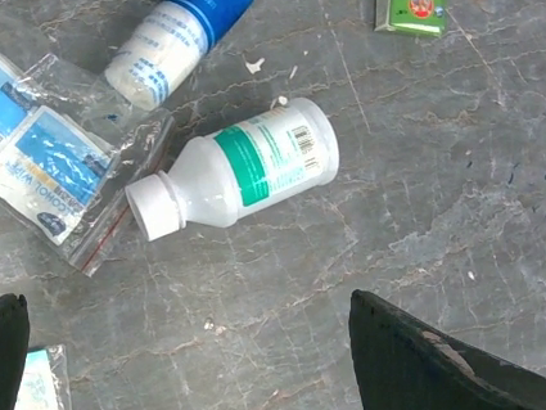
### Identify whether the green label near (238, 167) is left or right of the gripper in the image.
right

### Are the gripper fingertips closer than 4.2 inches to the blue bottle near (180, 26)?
no

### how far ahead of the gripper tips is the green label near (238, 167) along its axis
4.1 inches

